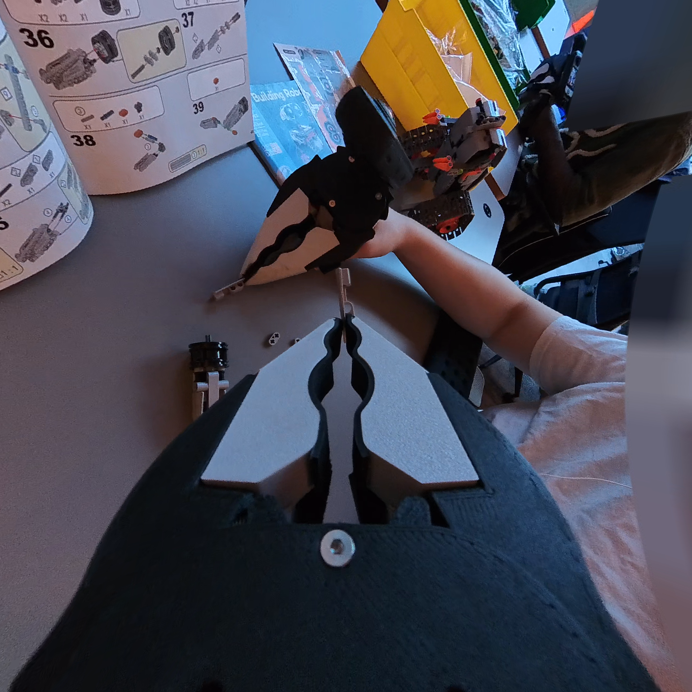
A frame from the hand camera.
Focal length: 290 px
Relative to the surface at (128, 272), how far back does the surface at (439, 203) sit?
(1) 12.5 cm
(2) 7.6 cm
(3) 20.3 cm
3
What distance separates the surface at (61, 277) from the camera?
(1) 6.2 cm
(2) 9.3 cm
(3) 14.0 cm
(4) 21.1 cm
4
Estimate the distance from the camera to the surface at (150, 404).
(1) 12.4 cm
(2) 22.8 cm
2
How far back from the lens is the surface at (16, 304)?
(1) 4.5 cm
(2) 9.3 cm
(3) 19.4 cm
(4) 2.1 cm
3
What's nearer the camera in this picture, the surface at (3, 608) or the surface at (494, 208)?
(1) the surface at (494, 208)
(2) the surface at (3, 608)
2
